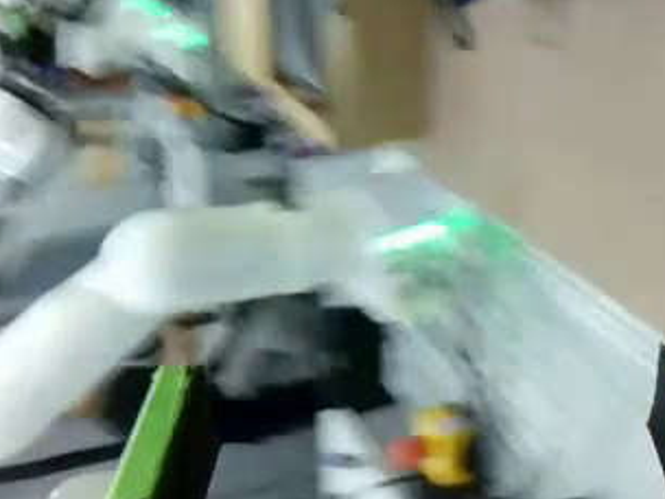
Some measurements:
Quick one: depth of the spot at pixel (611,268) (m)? 0.438 m
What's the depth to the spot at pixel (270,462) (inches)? 146.2 in
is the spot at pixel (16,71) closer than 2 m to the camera yes
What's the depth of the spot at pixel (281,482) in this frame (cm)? 370.4 cm
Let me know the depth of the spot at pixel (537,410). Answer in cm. 81.8 cm
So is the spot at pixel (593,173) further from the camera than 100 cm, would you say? no
